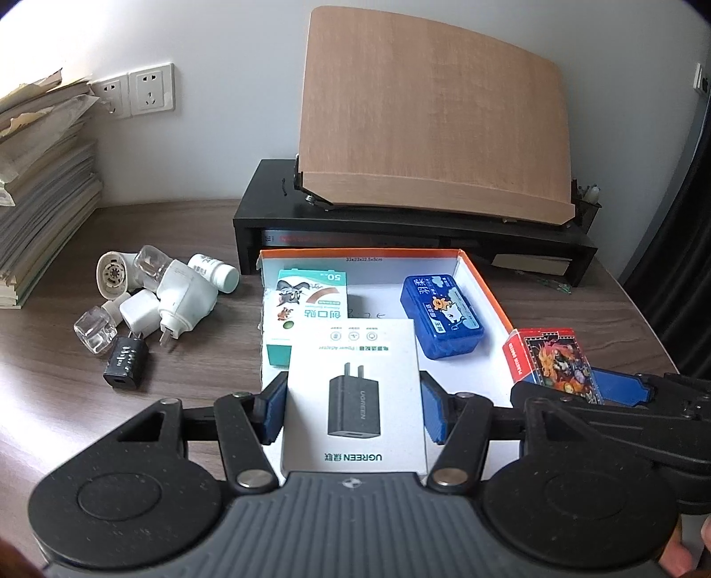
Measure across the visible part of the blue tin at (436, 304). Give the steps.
Real size ≈ 9.3 cm
Opposite edges: (423, 274), (460, 355)
Size in pixels = sqrt((460 - 423)^2 + (355 - 274)^2) = 89 px
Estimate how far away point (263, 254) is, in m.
0.33
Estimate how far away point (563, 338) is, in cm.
18.7
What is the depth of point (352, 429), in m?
0.12
